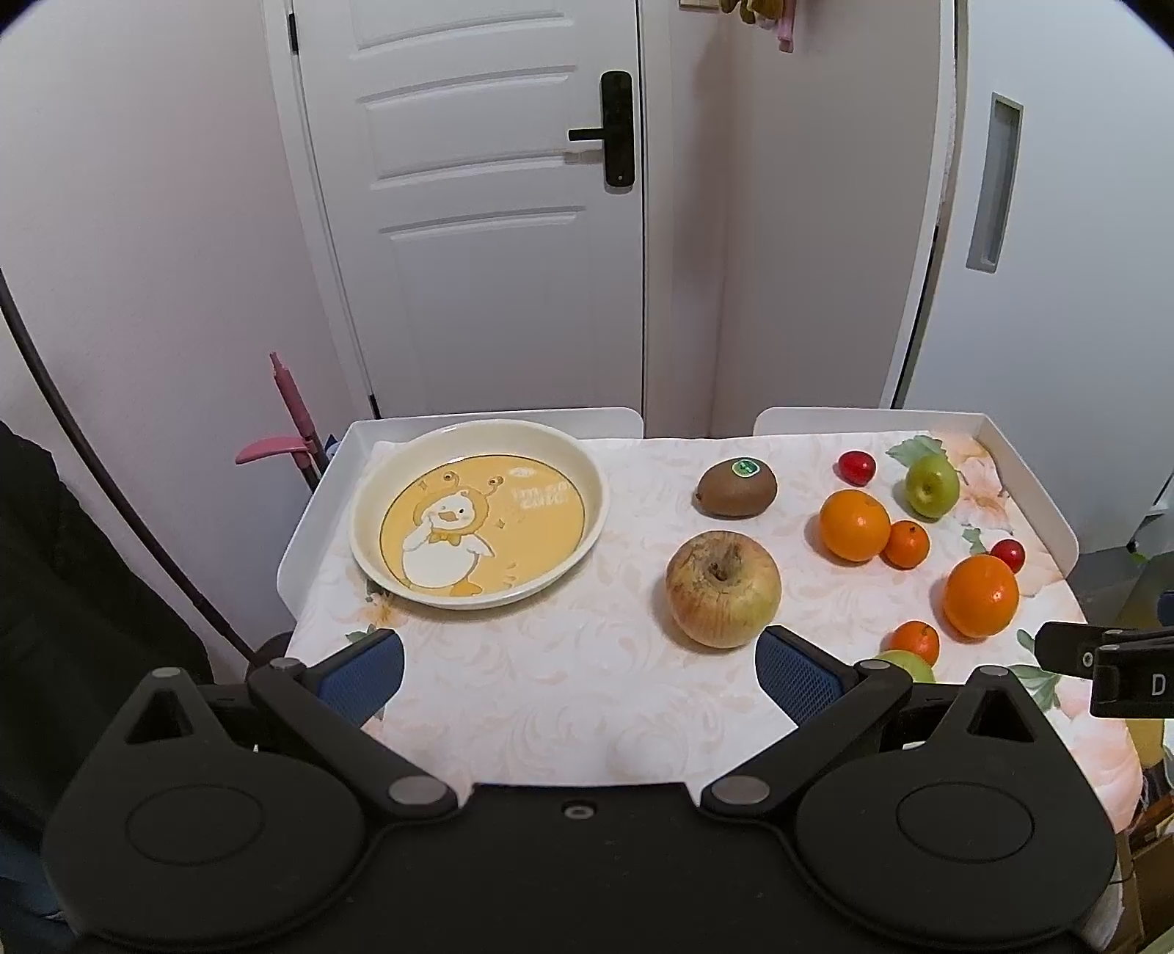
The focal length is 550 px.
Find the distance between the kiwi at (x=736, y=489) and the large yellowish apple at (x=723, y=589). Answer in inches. It comes to 4.4 in.
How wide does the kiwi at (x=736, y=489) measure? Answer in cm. Best guess: 6.2 cm.
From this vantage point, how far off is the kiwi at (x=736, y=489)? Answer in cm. It's 38.2 cm away.
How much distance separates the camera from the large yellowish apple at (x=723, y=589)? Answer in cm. The depth is 29.2 cm.
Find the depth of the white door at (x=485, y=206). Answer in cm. About 105.6 cm from the camera.
